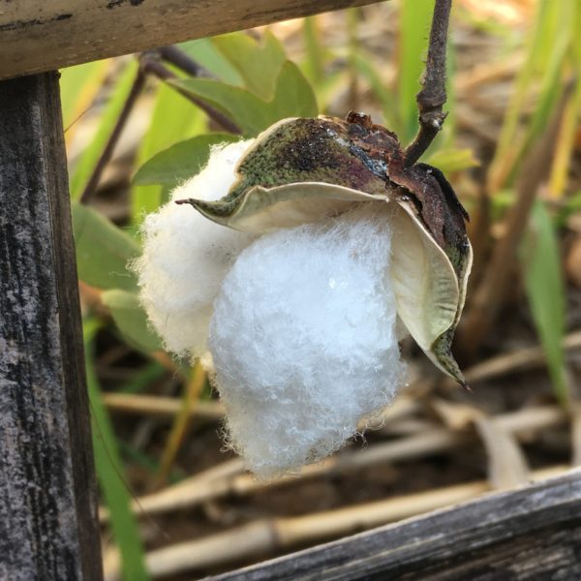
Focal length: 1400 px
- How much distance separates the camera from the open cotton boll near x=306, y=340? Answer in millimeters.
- about 213 mm
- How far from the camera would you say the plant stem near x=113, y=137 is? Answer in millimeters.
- about 361 mm
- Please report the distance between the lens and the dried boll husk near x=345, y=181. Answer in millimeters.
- about 216 mm
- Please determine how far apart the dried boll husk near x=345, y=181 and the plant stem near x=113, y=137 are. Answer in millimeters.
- about 156 mm
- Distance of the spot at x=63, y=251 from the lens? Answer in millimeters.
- about 240 mm
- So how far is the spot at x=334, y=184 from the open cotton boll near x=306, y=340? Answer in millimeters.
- about 24 mm
